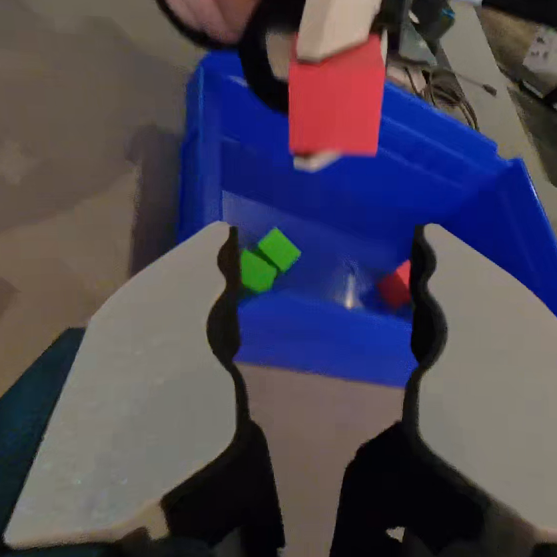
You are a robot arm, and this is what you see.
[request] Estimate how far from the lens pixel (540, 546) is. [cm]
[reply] 6.0
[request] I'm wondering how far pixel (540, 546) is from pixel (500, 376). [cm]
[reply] 2.7
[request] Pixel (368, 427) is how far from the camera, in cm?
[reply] 35.9
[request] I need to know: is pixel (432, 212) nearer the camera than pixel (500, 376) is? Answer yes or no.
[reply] No
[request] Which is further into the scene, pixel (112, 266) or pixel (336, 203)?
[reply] pixel (336, 203)
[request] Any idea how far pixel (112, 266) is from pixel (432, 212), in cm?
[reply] 32.2
